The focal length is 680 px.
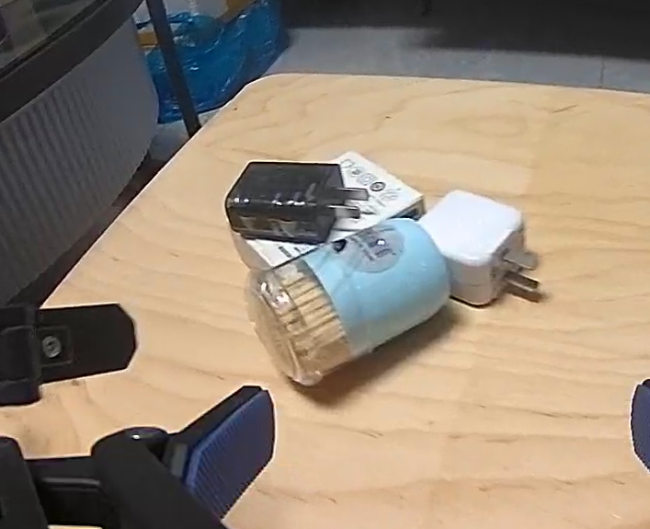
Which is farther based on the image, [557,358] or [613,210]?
[613,210]

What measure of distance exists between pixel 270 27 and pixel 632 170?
1117 mm

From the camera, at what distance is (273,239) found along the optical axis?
29.4 centimetres

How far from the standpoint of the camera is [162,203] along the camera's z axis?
383 mm

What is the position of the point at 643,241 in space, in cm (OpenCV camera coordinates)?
(14.0, -1.0, 28.2)

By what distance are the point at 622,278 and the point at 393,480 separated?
0.130m

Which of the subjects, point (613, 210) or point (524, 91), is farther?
point (524, 91)

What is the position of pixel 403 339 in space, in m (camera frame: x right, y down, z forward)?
(0.031, 0.030, 0.272)

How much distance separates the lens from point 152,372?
11.33 inches

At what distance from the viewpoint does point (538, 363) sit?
247 millimetres

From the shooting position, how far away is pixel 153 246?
0.356 m

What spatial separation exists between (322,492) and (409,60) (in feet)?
3.711

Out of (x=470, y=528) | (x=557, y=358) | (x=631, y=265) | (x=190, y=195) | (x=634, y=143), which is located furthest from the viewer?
(x=190, y=195)

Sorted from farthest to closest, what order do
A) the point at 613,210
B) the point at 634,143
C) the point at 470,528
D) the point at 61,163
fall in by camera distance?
the point at 61,163, the point at 634,143, the point at 613,210, the point at 470,528

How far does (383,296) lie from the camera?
245 mm

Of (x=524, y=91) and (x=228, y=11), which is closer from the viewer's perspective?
(x=524, y=91)

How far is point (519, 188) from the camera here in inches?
12.91

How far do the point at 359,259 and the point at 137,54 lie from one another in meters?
0.569

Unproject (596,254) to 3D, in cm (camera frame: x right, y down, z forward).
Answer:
(11.7, -0.4, 28.2)

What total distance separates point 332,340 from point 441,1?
1.345 m

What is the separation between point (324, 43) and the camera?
1.369 m

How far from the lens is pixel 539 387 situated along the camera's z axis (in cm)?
23.9

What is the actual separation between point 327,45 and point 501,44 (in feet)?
1.166
